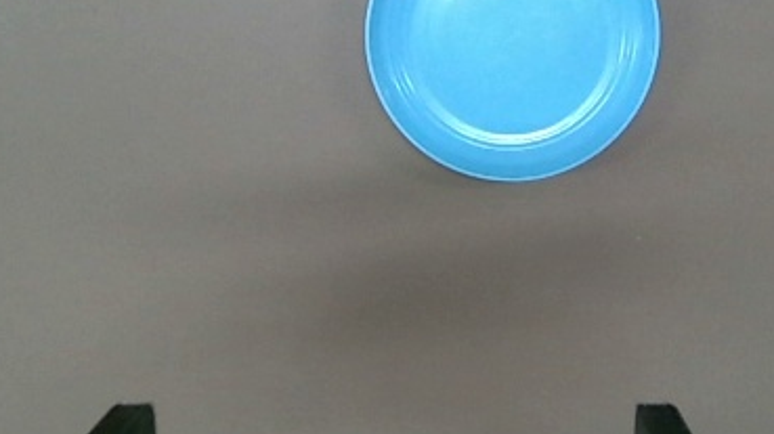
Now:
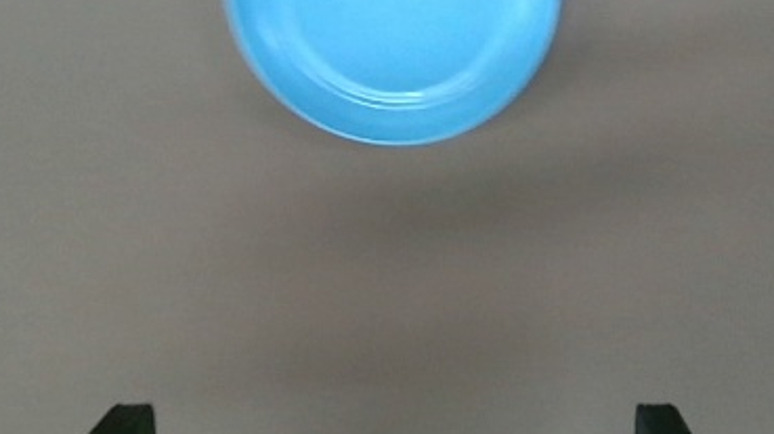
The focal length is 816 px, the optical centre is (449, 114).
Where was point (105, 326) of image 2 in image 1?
[222, 350]
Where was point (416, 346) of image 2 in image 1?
[512, 373]
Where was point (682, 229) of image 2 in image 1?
[758, 264]
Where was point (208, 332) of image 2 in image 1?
[318, 357]
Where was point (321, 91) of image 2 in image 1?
[442, 131]
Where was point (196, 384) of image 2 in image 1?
[302, 408]
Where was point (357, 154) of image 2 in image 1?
[468, 190]
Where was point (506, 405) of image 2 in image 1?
[593, 431]
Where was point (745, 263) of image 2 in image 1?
out of view
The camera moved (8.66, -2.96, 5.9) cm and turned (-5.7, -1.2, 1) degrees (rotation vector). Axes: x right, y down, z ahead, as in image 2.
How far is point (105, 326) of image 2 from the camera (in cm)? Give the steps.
Match in image 1: (222, 350)
Lens distortion: small
Corrected for the turn = (222, 350) rotated by (5.7, 1.2, -1) degrees = (249, 267)
Shift in x = 249 − 105 = 144 px
Pixels from centre = 249 − 449 = -200 px
Depth = (focal length × move right − pixels from centre × move ahead) ÷ shift = (816 × 8.66 − (-200) × 5.9) ÷ 144 = (7066.56 − (-1180)) ÷ 144 = 8246.56 ÷ 144 = 57.3 cm
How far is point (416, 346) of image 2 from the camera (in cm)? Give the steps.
Match in image 1: (512, 373)
Lens distortion: small
Corrected for the turn = (512, 373) rotated by (5.7, 1.2, -1) degrees = (531, 285)
Shift in x = 531 − 416 = 115 px
Pixels from centre = 531 − 449 = 82 px
Depth = (focal length × move right − pixels from centre × move ahead) ÷ shift = (816 × 8.66 − 82 × 5.9) ÷ 115 = (7066.56 − 483.8) ÷ 115 = 6582.76 ÷ 115 = 57.2 cm
